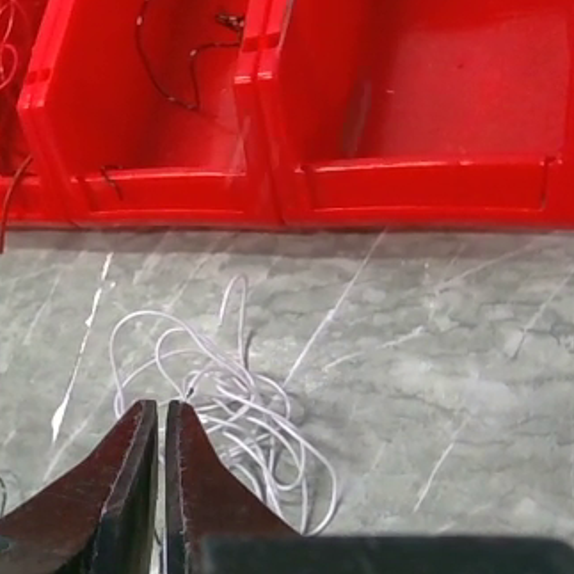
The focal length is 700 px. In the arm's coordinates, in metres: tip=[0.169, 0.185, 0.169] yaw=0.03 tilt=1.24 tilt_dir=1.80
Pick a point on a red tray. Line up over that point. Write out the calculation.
Red tray: at (427, 73)
Spot straight below the gripper: (379, 486)
Gap right in the picture ≈ 0.040 m
Gap up in the picture ≈ 0.187 m
Picture right, in the arm's axes = (cos(yaw), sin(yaw)) = (cos(0.03), sin(0.03)) = (1.000, 0.030)
Picture up, in the arm's axes = (-sin(yaw), cos(yaw)) = (-0.030, 1.000)
Move = gap right × picture right + gap up × picture up = 0.040 × (1.000, 0.030) + 0.187 × (-0.030, 1.000) = (0.034, 0.188) m
New position = tip + move = (0.169, 0.185) + (0.034, 0.188) = (0.203, 0.373) m
Distance to move = √(0.034² + 0.188²) = 0.191 m
Lined up before the move (within 0.02 m)? 0.191 ≥ 0.02, so no
